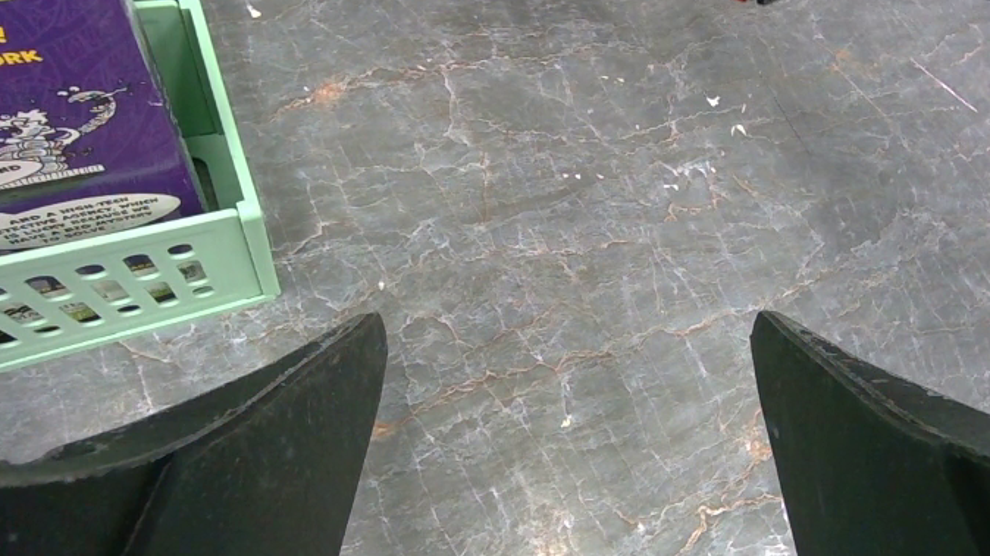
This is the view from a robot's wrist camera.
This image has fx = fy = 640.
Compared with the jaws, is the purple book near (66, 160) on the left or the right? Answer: Left, I think.
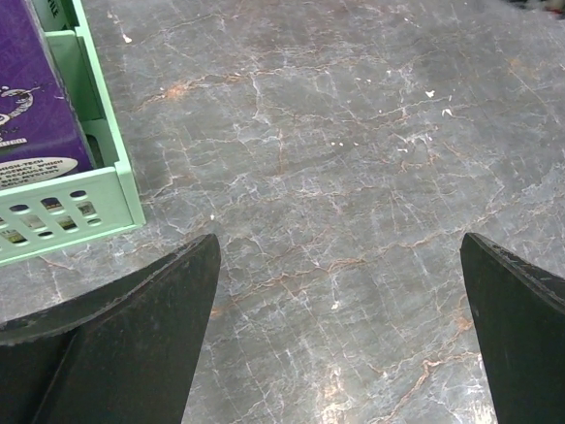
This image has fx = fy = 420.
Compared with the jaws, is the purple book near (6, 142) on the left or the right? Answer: Left, I think.
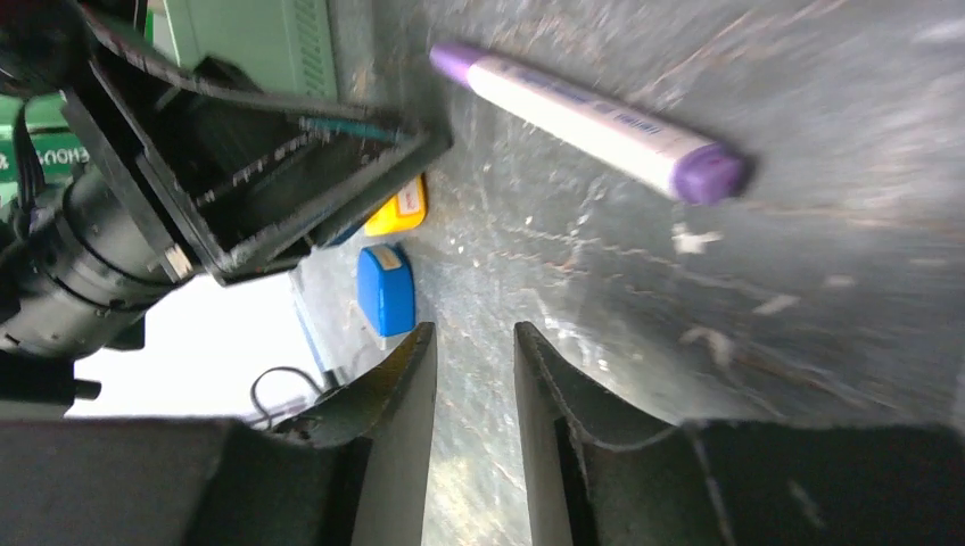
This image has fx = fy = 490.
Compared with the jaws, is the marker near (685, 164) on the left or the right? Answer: Right, I think.
